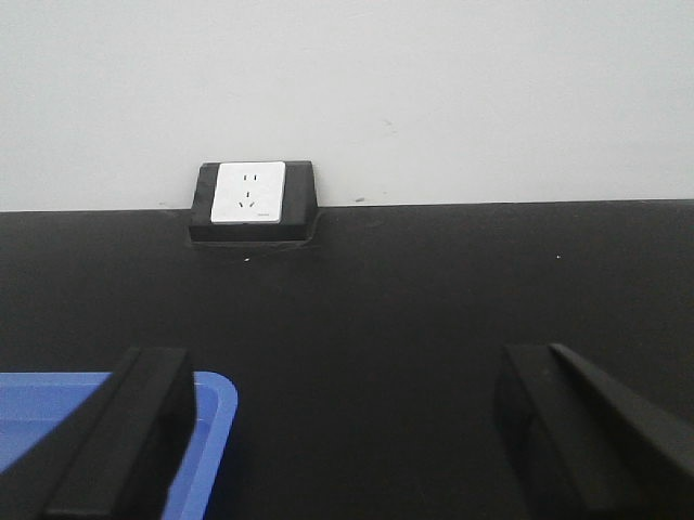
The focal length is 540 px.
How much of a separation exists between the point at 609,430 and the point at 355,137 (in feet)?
2.031

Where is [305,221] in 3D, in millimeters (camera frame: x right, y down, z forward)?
(-51, -26, 654)

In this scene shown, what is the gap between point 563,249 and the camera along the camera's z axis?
23.41 inches

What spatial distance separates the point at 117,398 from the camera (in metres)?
0.089

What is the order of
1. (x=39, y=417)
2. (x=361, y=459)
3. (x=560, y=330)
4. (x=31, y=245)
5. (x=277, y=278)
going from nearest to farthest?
(x=361, y=459) → (x=39, y=417) → (x=560, y=330) → (x=277, y=278) → (x=31, y=245)

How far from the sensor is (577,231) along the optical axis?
0.625 m

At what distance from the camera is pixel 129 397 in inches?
3.54

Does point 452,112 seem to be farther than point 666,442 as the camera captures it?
Yes

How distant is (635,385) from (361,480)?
230 mm

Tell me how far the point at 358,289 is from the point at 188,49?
358 millimetres

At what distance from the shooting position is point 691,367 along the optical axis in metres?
0.434

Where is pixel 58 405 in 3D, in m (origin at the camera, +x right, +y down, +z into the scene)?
(-0.229, 0.130, 0.428)

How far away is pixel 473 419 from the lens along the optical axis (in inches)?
15.99

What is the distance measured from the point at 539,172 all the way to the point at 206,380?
1.581 feet

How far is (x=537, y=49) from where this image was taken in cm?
60.7

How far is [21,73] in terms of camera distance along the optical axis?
67.9cm

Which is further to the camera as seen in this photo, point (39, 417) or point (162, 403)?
point (39, 417)

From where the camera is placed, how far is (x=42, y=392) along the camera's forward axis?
426mm

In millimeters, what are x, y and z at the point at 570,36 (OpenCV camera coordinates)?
(249, -230, 597)

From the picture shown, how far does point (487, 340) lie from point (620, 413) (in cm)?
41.1

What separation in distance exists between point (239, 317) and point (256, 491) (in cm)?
19.6

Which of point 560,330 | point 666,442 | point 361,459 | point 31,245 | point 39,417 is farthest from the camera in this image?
point 31,245

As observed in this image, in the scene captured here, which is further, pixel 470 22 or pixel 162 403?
pixel 470 22
